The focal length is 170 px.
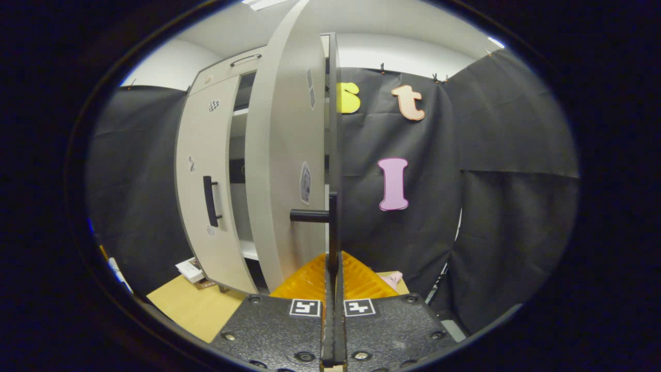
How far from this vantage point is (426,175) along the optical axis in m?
0.717

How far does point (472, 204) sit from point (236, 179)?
44.33 inches

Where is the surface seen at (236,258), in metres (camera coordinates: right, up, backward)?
(-0.239, -0.171, -0.383)

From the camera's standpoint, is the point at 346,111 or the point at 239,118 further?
the point at 346,111

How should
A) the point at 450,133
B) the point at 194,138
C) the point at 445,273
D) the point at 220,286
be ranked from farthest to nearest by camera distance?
1. the point at 445,273
2. the point at 450,133
3. the point at 220,286
4. the point at 194,138

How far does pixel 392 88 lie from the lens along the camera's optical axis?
653 millimetres

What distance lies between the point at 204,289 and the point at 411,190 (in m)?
1.097

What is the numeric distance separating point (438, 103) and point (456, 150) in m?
0.315

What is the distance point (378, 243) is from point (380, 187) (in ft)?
1.039

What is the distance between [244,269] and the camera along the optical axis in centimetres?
39.4

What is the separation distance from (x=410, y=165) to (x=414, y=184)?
0.103m

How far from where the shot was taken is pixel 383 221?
79.1 cm

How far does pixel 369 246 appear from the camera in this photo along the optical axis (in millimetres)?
825

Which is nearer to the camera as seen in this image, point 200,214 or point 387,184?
point 200,214

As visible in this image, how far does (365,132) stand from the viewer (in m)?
0.724

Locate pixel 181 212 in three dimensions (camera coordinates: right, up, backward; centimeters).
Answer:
(-44.1, -3.5, -37.3)

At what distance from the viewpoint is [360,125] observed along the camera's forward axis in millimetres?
721

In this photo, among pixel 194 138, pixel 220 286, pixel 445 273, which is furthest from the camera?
pixel 445 273

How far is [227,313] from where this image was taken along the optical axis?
1.404 ft

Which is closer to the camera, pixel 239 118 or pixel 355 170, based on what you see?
pixel 239 118

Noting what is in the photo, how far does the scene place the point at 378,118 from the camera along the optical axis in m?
0.701

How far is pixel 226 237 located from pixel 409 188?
765 mm

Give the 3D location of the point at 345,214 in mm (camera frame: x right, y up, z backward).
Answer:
(89, -65, -808)
